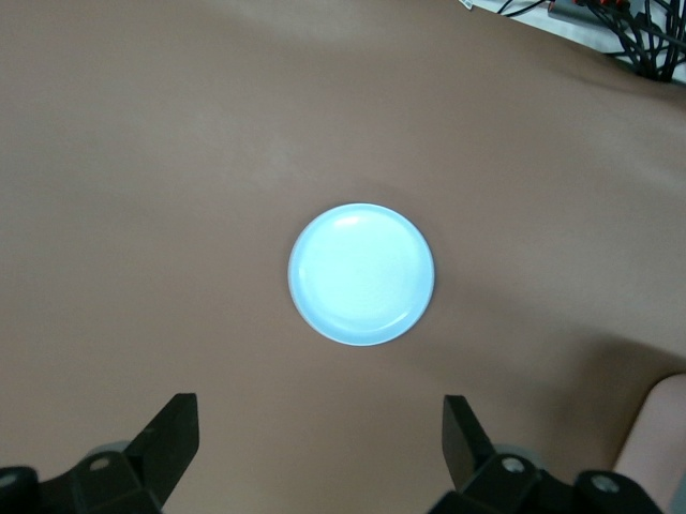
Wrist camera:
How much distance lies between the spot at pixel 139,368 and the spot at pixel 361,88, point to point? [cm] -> Estimated: 49.8 centimetres.
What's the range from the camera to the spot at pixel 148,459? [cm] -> The spot at pixel 148,459 sits about 11.5 centimetres away.
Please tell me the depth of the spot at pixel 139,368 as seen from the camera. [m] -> The spot at pixel 139,368 sits about 0.595 metres away.
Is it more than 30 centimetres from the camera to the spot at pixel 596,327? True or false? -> true
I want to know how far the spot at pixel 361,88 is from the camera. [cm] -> Roughly 53.6 centimetres.
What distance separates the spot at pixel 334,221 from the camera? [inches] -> It's roughly 21.4 inches from the lens.
